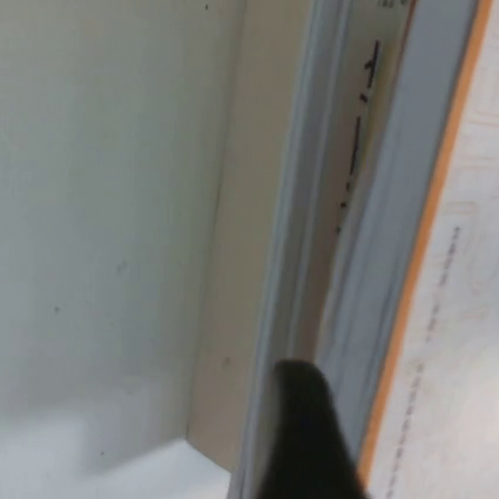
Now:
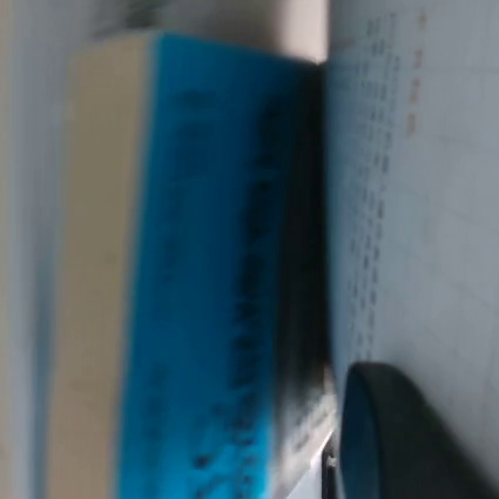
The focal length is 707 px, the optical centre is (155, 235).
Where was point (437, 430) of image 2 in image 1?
on the gripper
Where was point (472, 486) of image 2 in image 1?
on the gripper
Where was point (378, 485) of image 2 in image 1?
on the gripper
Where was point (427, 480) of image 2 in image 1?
on the gripper
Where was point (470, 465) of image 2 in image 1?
on the gripper
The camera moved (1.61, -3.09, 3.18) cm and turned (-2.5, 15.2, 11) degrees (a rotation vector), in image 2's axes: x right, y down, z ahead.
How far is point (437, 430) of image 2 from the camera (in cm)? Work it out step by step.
Match in image 1: it moves with the camera, so can't triangulate
Depth by eye ~ 8.8 cm
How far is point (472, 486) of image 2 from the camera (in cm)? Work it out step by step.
Match in image 1: it moves with the camera, so can't triangulate
Depth by eye ~ 7.6 cm
